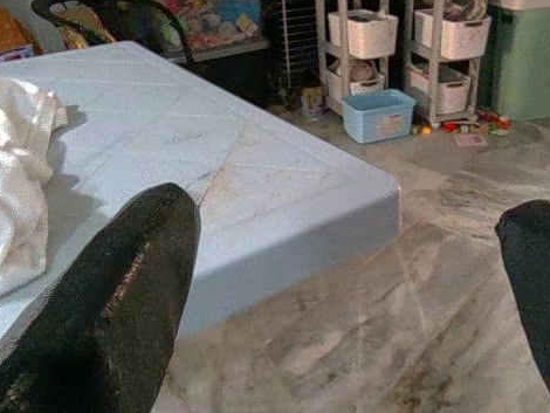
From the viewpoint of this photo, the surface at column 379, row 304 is 124.2 centimetres away.
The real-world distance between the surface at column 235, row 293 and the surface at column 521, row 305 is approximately 22.6 centimetres.
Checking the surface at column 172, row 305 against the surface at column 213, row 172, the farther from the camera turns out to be the surface at column 213, row 172.
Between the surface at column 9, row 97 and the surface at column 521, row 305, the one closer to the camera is the surface at column 521, row 305.
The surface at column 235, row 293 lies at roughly 30.3 centimetres from the camera.
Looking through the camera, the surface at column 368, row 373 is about 106.3 centimetres away.
